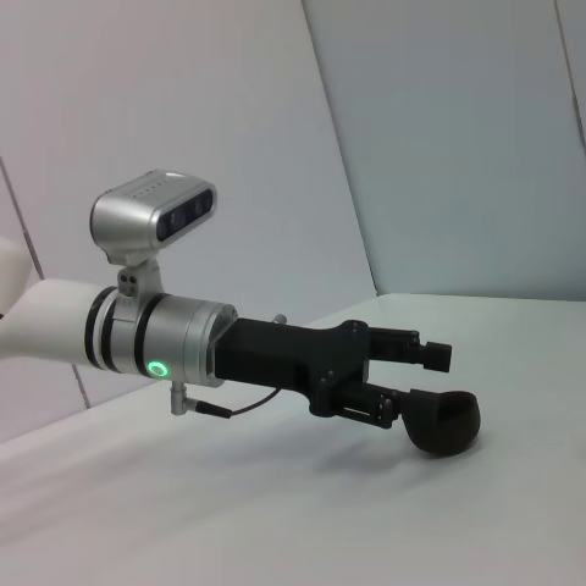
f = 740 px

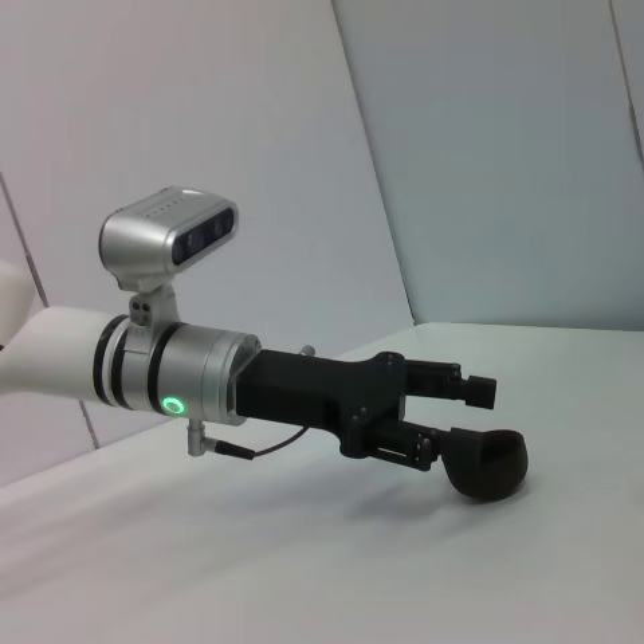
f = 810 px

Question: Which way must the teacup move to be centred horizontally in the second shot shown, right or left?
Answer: Left.

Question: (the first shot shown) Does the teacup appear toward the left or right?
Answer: Right.

